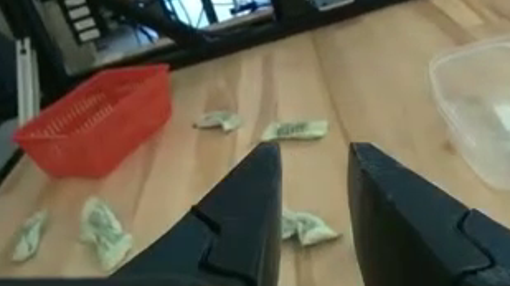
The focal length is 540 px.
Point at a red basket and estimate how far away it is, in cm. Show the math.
Position in the image: (106, 134)
Edges: (39, 166), (169, 78)
Size in pixels = sqrt((169 - 39)**2 + (166 - 78)**2) = 157 px
Actual size ~ 16.1 cm
Distance from the camera = focal length * actual size / size in pixels = 540 * 16.1 / 157 = 55.4 cm
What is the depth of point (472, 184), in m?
0.36
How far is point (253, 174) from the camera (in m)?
0.09
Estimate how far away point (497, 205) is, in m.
0.33
